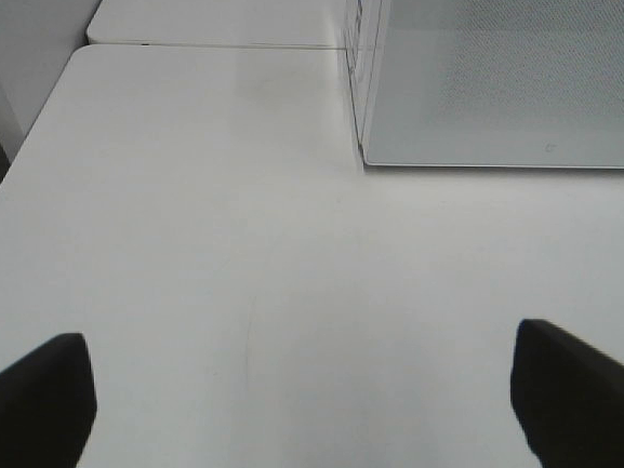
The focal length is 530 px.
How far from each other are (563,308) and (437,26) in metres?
0.241

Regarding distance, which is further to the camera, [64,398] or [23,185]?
[23,185]

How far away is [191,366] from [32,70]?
0.388m

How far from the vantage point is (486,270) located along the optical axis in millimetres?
451

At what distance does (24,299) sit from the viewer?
1.361 feet

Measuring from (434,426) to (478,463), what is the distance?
0.033 m

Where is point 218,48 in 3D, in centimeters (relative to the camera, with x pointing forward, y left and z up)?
(67.7, 11.9, 23.8)

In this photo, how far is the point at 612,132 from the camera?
19.77 inches

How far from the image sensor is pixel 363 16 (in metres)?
0.507

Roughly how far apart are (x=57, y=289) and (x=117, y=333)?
0.069m

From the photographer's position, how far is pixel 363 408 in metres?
0.367

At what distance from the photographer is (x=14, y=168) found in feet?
1.691

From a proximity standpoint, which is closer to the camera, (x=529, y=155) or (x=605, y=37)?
(x=605, y=37)

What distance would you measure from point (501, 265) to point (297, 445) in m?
0.228

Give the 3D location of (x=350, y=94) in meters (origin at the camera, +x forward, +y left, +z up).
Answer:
(0.618, -0.045, 0.162)

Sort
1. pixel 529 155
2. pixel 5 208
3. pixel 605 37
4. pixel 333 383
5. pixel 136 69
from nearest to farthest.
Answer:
pixel 333 383, pixel 605 37, pixel 5 208, pixel 529 155, pixel 136 69

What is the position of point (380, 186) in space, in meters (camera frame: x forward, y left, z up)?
(0.516, -0.066, 0.046)

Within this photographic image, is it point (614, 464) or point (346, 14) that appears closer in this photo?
point (614, 464)

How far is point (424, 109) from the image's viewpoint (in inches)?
18.56

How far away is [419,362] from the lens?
1.285 feet

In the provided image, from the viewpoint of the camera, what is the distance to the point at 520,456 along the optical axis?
0.351 meters

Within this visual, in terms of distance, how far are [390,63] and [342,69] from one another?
0.738 feet

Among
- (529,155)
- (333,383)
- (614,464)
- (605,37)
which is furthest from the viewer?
(529,155)
